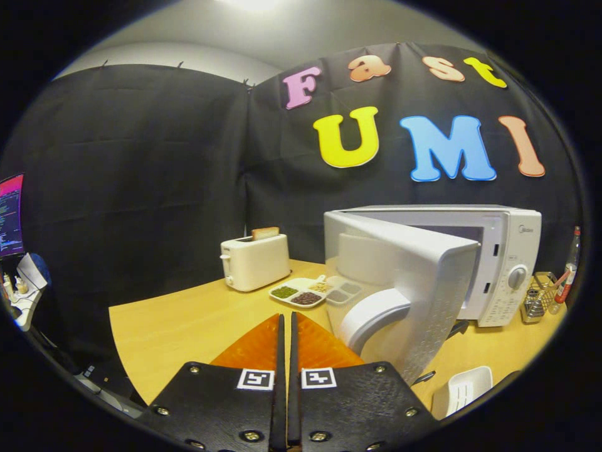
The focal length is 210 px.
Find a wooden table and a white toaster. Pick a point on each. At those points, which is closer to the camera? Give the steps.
Wooden table: at (177, 326), depth ≈ 38.0 cm
White toaster: at (254, 260), depth ≈ 58.1 cm
Depths: 38.0 < 58.1
Closer: wooden table
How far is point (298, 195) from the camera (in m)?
0.92
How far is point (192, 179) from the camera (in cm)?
90.3
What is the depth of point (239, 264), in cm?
55.9
